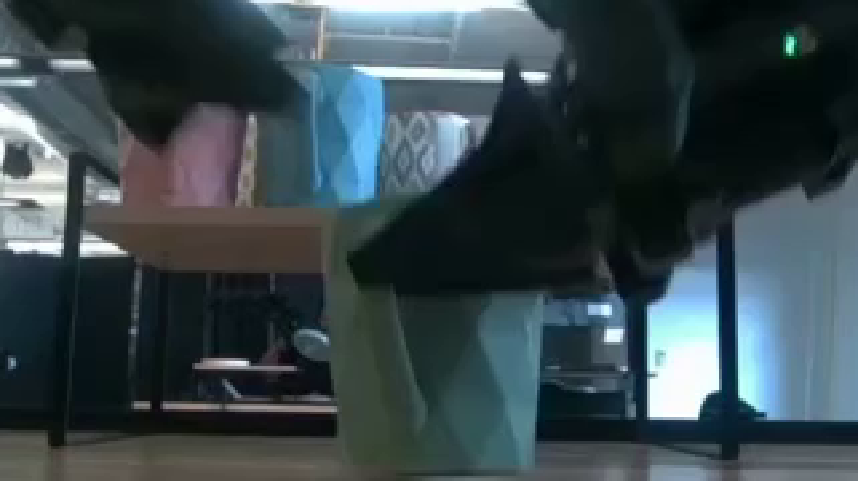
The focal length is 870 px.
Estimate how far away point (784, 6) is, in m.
0.233
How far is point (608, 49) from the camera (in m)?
0.173
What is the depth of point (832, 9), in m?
0.227
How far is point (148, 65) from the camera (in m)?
0.303
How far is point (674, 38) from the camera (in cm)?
17.1
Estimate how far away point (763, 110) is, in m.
0.229
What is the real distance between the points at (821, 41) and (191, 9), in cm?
17.6
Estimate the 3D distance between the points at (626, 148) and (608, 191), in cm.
1.9
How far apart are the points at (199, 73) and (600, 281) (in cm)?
15.0
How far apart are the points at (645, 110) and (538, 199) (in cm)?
8.4
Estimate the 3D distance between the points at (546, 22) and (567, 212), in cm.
6.1
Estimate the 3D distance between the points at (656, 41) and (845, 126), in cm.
8.4
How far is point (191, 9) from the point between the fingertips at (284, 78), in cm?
3.4
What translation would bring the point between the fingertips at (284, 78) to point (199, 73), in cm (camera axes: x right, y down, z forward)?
-3.2, -0.7, 2.2
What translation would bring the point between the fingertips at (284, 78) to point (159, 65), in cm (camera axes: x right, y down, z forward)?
-4.7, -1.2, 2.8
